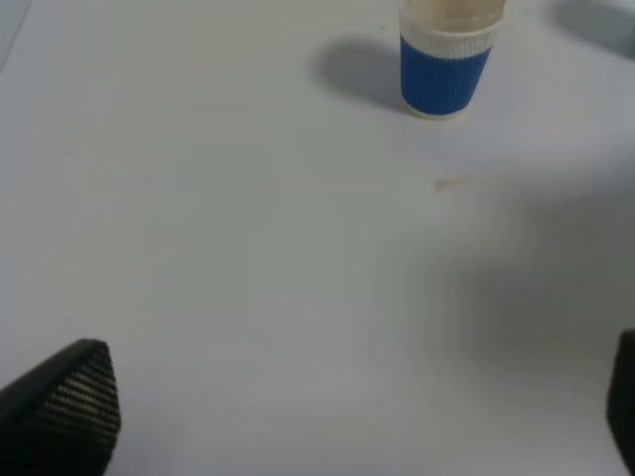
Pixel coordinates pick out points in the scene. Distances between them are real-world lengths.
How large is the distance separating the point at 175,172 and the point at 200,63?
12.4cm

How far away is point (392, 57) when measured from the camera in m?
0.530

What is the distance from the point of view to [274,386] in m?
0.355

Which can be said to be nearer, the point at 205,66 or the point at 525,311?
the point at 525,311

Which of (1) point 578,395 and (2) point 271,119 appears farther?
(2) point 271,119

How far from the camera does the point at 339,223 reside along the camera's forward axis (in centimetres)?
42.9

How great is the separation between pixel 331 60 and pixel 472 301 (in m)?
0.257

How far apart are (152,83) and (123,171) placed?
0.326 ft

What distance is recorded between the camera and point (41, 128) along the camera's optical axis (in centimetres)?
50.1

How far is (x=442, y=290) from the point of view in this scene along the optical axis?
1.292ft

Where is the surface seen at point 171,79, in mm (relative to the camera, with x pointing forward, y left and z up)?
(526, 126, 133)

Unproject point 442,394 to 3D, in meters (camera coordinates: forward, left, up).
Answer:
(0.349, -0.072, -0.093)

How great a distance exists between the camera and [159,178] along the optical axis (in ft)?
1.517

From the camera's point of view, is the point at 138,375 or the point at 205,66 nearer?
the point at 138,375

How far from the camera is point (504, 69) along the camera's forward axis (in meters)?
0.516

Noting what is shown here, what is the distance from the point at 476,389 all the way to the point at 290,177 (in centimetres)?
20.4

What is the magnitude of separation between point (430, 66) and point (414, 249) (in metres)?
0.131

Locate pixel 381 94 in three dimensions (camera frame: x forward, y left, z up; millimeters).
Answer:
(505, -54, 116)

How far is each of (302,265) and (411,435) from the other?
0.132 m

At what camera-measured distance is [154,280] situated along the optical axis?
1.329ft

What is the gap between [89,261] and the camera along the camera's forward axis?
1.366 feet
